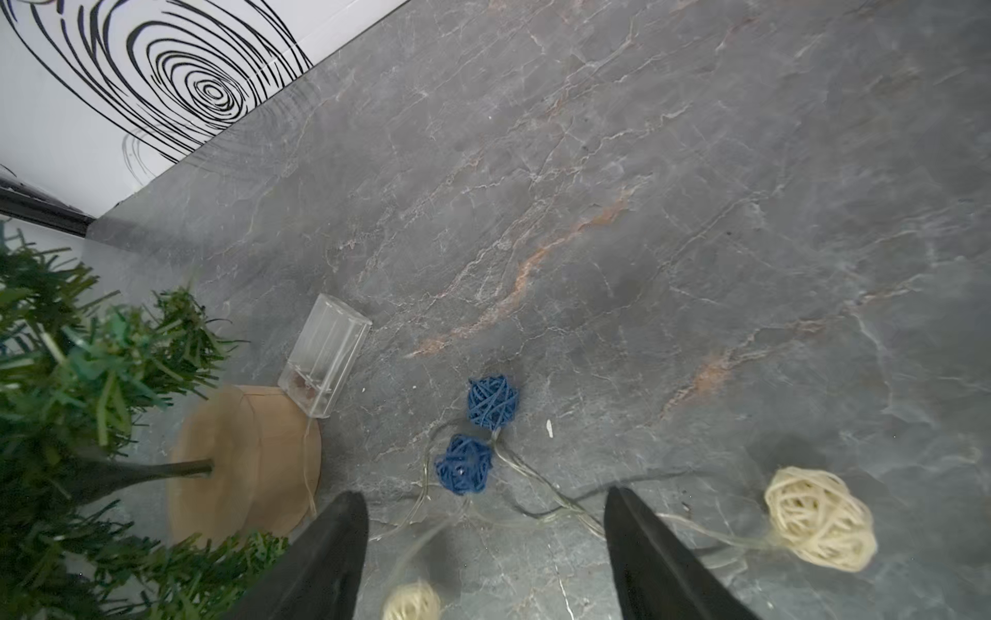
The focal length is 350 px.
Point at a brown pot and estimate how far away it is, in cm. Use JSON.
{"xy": [245, 429], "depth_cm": 23.6}
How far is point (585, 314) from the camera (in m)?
0.202
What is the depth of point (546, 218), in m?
0.226
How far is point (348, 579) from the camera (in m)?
0.085
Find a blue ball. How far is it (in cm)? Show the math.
Pixel: (490, 394)
Edge pixels: (467, 403), (516, 403)
Apparent span = 516 - 467 = 49 px
Physical span ≈ 2.8 cm
Distance from the camera = focal length × physical span / apparent span = 350 × 2.8 / 49 = 20.0 cm
